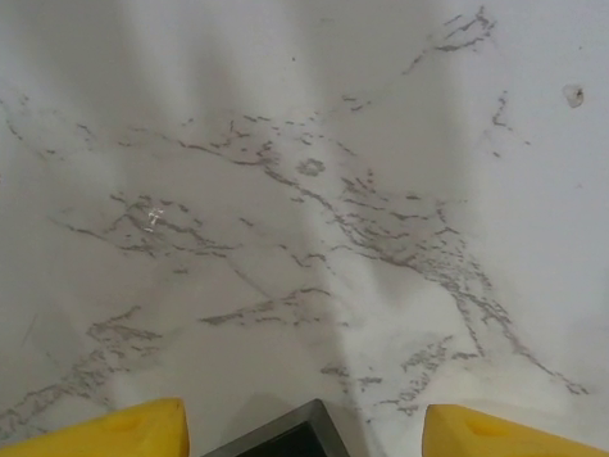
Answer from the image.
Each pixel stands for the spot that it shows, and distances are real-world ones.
Input: Judging from the image, how far is the point at (427, 209) from the point at (194, 456)? Reply in plain English.
Output: approx 7.4 centimetres
Input: How far away from the viewer does the point at (571, 117) sit? Reply in plain English.
Output: About 10.5 centimetres from the camera.
Input: Give me the depth of the point at (21, 23). Reply in plain English.
Output: Around 12.6 centimetres.
Input: I want to know how far the point at (427, 209) is from the camera. Reply in plain English.
Output: Estimated at 10.8 centimetres.
Input: Tell me the distance from the viewpoint to the point at (182, 249). Reply in plain English.
Output: Roughly 11.4 centimetres from the viewpoint.
Input: Tell me the distance from the viewpoint to the point at (548, 159). Reply in plain English.
Output: Roughly 10.5 centimetres.
Input: From the camera, how far is the point at (194, 456)? Reply in plain English.
Output: I'd say 10.9 centimetres.
Input: If I'm looking through this camera, how far away is the point at (103, 286)? Reply in plain English.
Output: That's 11.6 centimetres.
